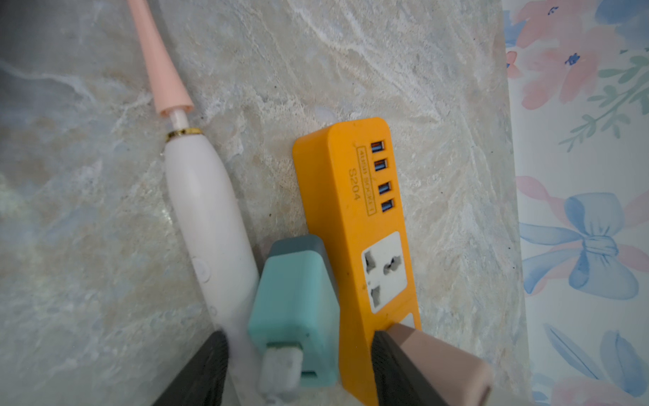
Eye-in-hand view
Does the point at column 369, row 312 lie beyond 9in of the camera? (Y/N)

N

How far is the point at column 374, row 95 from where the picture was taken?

18.2cm

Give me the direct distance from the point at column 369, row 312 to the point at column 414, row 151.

14.1cm

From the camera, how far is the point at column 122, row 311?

8.5cm

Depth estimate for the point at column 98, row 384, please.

8.0cm

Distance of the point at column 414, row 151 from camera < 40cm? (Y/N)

Y

